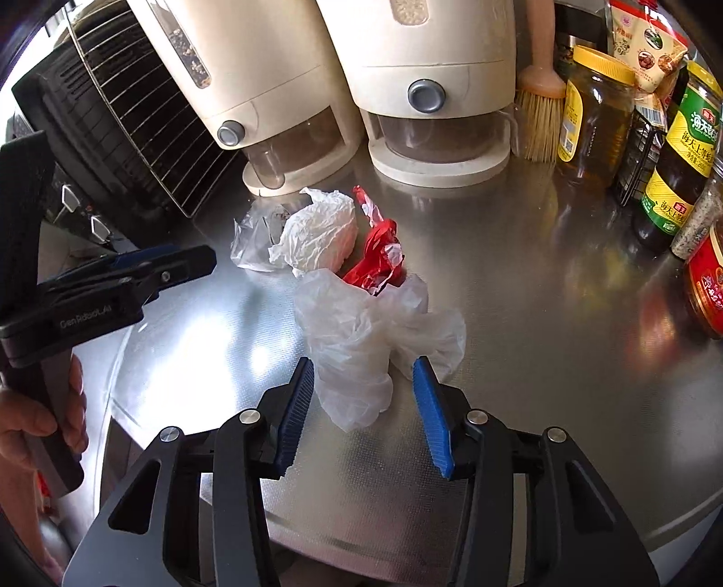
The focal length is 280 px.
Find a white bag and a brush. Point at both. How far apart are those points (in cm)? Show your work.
White bag: at (320, 235), depth ≈ 18.0 cm
Brush: at (541, 115), depth ≈ 17.6 cm
Offset in the image plane ≈ 23.3 cm
Depth offset = 18.0 - 17.6 = 0.4 cm
Straight-line distance = √(offset in the image plane² + depth offset²) = √(23.3² + 0.4²) = 23.3 cm
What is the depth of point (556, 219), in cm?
18.4
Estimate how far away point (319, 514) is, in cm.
12.6
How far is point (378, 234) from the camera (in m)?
0.176
